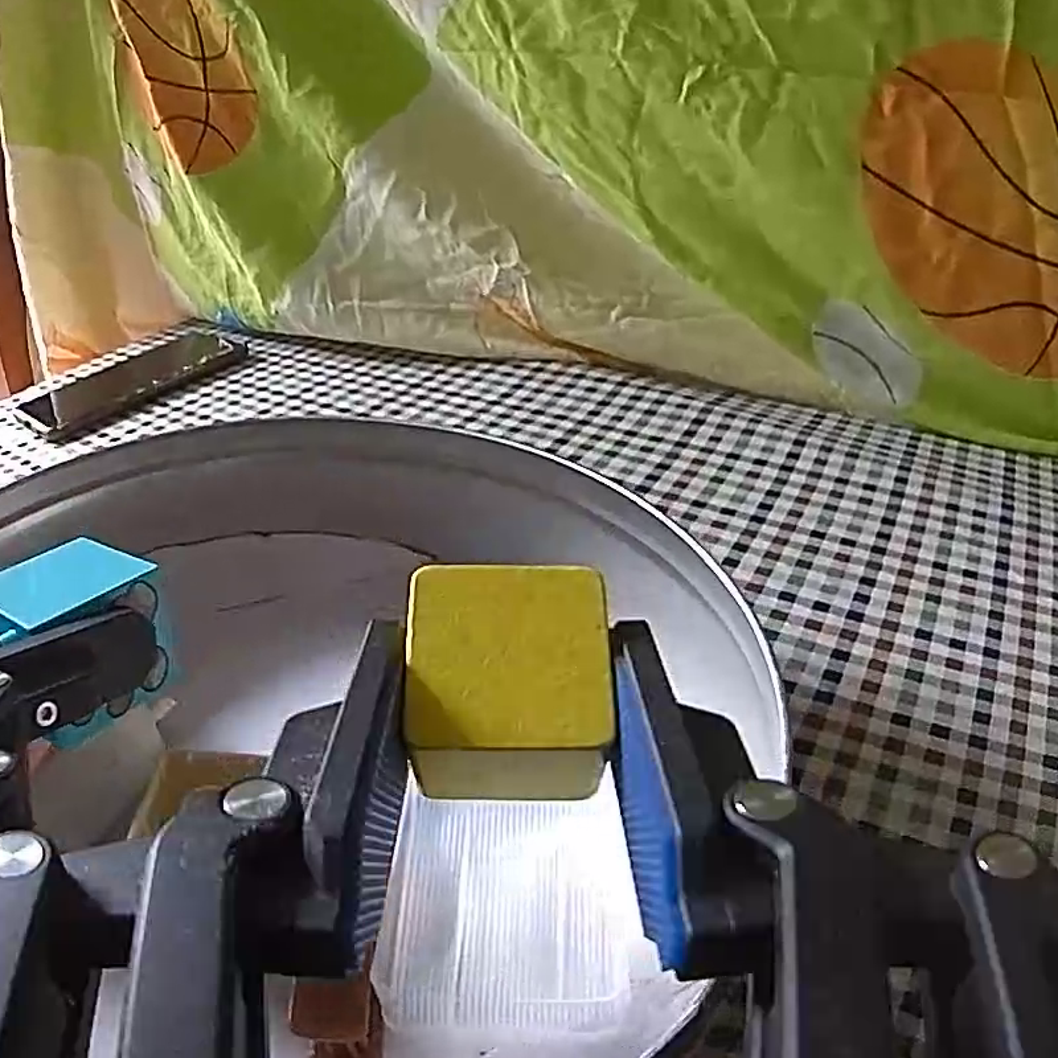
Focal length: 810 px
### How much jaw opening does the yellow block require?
Roughly 2.8 cm

